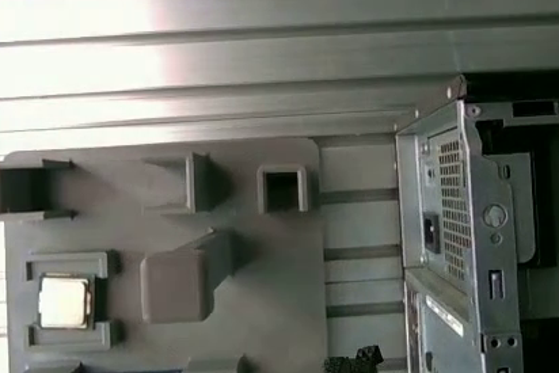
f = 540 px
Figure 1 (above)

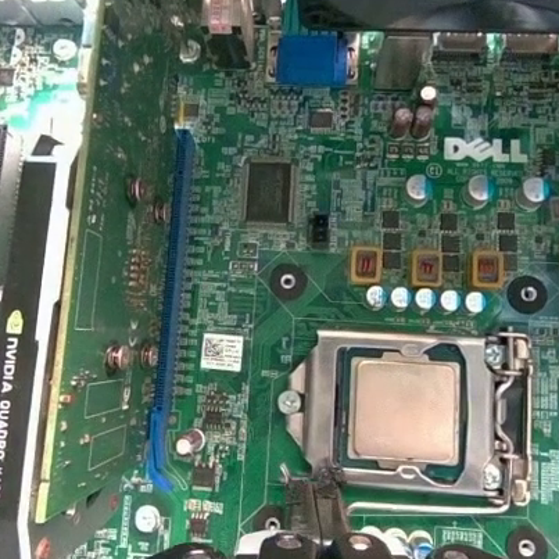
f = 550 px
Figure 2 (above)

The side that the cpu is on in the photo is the right.
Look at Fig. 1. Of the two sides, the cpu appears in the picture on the left.
